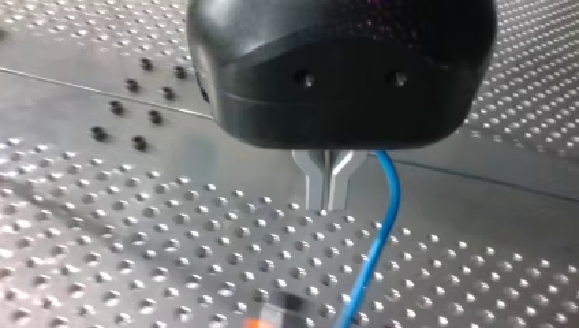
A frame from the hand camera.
Is the point at x=118, y=194 in front of the point at x=542, y=129, as seen from the camera?
Answer:
Yes.
Quick one: depth of the point at x=439, y=265, in centimeters? Reply in plain English.
Answer:
Relative to the camera, the point at x=439, y=265 sits at a depth of 28 centimeters.
The point at x=23, y=258: more than 49 centimeters from the lens or not?
Answer:
No.
What's the z-distance of the point at x=413, y=234 from the camera, in centimeters? Reply in plain English.
Answer:
The point at x=413, y=234 sits 29 centimeters from the camera.
distance camera the point at x=163, y=181
Report lengths in centimeters. Reply in plain English.
Answer:
From the viewpoint of this photo, the point at x=163, y=181 is 29 centimeters away.
